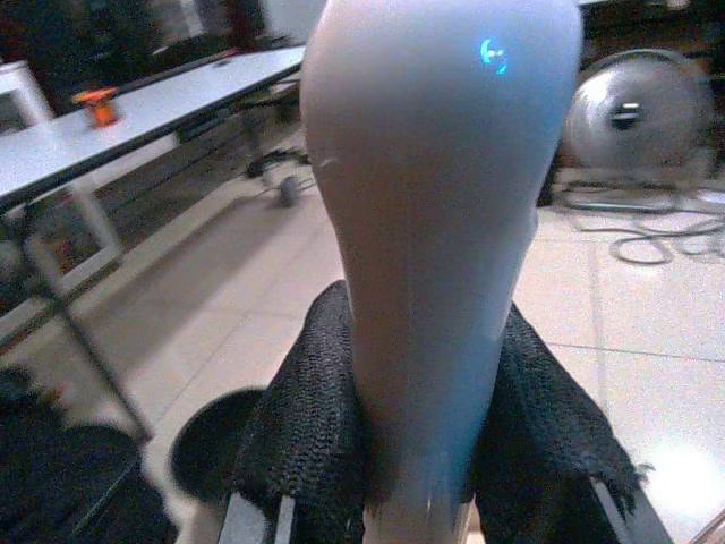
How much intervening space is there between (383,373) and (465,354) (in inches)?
0.41

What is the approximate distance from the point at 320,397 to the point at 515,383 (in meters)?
0.028

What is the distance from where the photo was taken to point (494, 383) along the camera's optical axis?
0.066 meters

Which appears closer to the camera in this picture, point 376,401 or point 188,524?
point 376,401

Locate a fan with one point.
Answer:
(629, 119)

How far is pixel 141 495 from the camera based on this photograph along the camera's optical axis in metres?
0.812

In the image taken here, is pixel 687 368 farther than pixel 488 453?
Yes

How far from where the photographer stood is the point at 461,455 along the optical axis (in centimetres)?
6.7

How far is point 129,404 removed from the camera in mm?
1004

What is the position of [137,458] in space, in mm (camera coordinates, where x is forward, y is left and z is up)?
(826, 412, -333)

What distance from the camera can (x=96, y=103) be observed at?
1.109m

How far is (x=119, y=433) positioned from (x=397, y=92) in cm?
106.1

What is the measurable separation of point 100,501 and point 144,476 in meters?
0.123

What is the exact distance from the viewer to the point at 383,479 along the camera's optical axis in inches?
2.55

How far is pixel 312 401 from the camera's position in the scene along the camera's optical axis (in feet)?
0.203

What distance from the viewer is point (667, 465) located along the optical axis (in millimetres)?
843

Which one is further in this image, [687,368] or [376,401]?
[687,368]

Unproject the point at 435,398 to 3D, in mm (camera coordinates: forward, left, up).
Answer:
(59, -9, -16)
